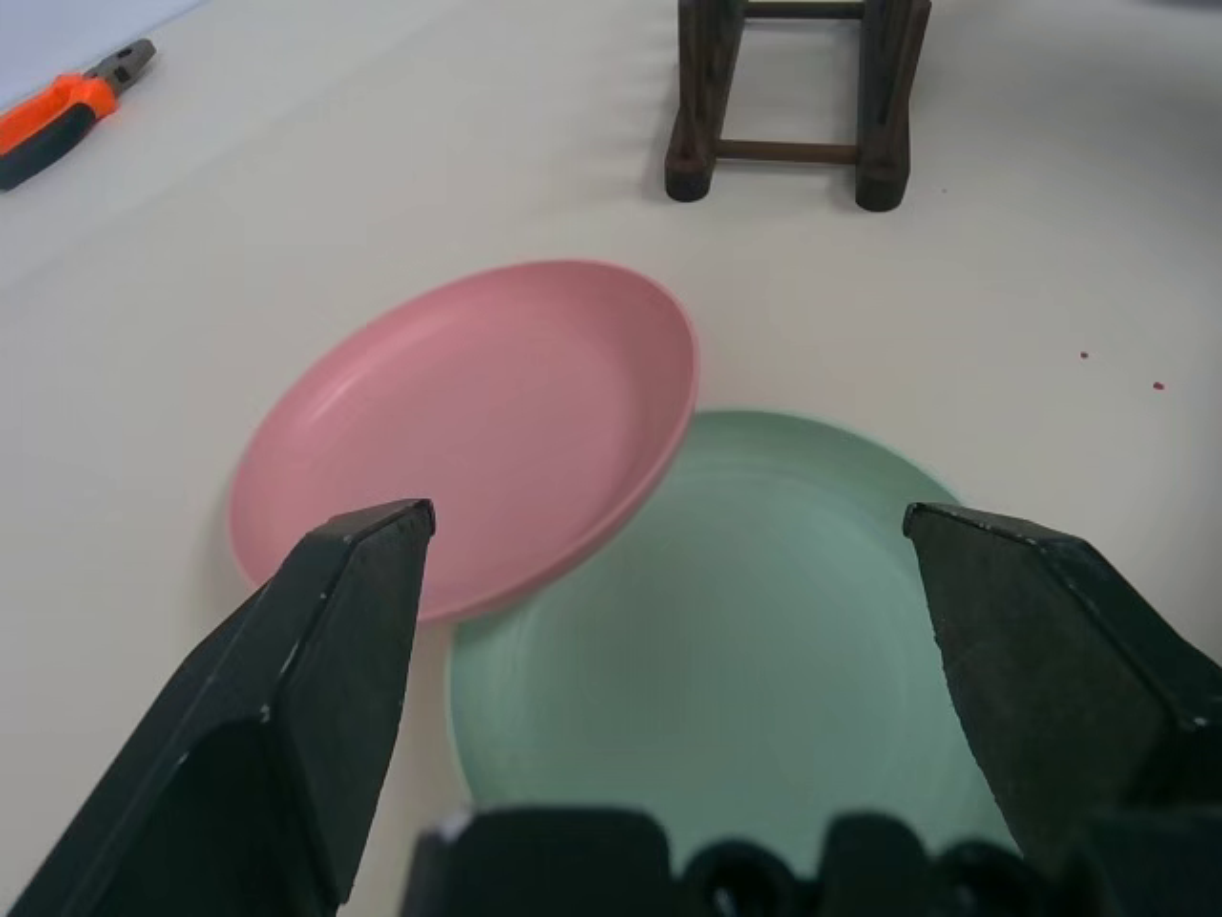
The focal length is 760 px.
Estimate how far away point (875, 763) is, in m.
0.222
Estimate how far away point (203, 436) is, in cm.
33.7
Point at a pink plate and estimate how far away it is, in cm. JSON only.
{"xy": [520, 396], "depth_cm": 31.9}
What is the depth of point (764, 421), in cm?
28.3
